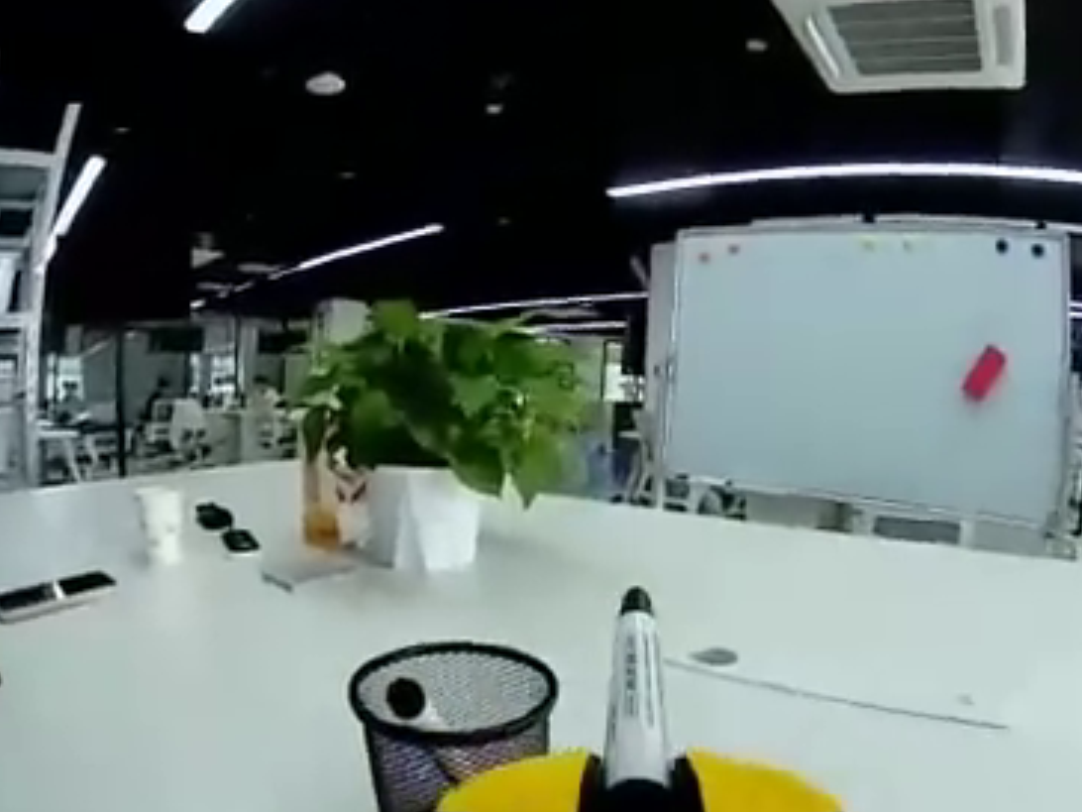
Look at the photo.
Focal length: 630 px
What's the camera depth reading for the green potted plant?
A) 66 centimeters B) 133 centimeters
A
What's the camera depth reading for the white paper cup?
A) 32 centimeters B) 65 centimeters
B
